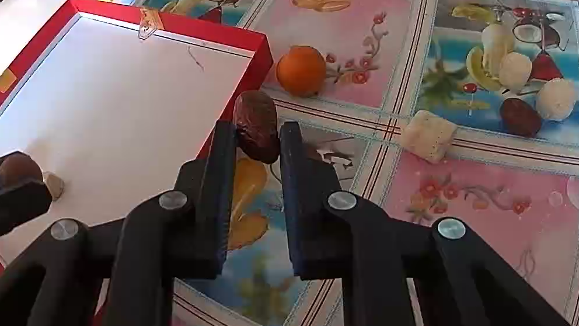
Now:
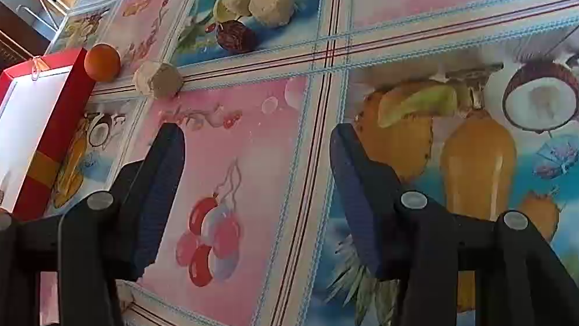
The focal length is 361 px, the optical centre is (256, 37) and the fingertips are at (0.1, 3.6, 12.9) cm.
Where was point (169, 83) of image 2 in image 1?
[450, 148]
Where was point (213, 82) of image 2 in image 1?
[491, 157]
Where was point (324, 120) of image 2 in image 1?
out of view
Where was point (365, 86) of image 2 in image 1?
out of view
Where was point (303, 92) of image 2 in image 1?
out of view
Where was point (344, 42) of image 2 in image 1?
out of view
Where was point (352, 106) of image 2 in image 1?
out of view
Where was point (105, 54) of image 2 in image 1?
[318, 63]
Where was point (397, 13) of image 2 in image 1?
out of view
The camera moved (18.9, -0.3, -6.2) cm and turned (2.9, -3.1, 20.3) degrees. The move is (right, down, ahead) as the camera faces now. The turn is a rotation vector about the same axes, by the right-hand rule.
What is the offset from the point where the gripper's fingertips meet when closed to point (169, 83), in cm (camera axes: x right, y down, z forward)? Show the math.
Match in image 1: (450, 148)
Lens distortion: too large to triangulate
Estimated depth ≈ 22.7 cm
Right of the camera ≈ -5.7 cm
Down from the camera ≈ 3.0 cm
Offset = (right, down, depth) − fingertips = (-5.7, 3.0, 22.7) − (0.1, 3.6, 12.9) = (-5.8, -0.6, 9.8) cm
Would closing now pinch that exact spot? no
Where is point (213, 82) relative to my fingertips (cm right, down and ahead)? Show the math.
Match in image 1: (491, 157)
Lens distortion: too large to triangulate
Estimated depth ≈ 21.9 cm
Right of the camera = (x − centre x) × depth / focal length = (213 − 256) × 21.9 / 361 = -2.6 cm
Down from the camera = (y − centre y) × depth / focal length = (82 − 37) × 21.9 / 361 = 2.7 cm
Offset = (right, down, depth) − fingertips = (-2.6, 2.7, 21.9) − (0.1, 3.6, 12.9) = (-2.7, -0.9, 9.0) cm
Would closing now pinch that exact spot? no
